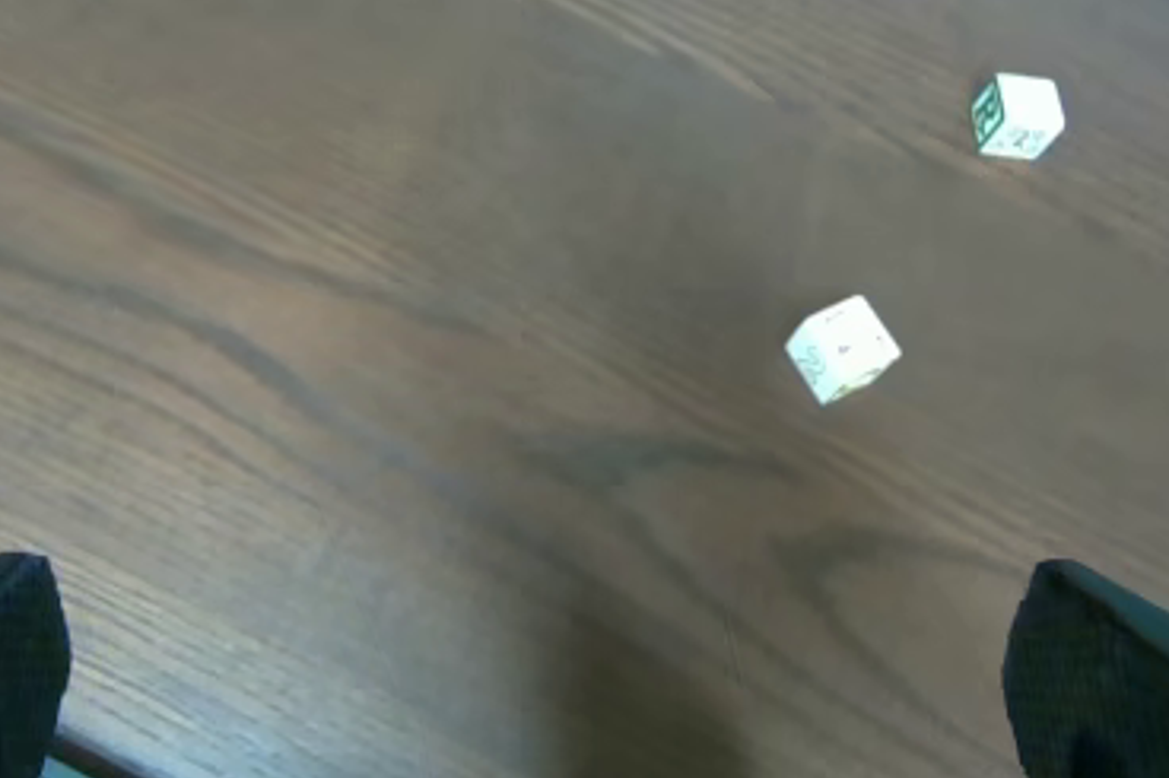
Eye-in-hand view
<question>Please work out how wide the white cube at <843, 350> is. In centimeters, please.</question>
<answer>4.0 centimetres</answer>
<question>the depth at the white cube at <843, 350>, in centimeters?</question>
<answer>42.5 centimetres</answer>
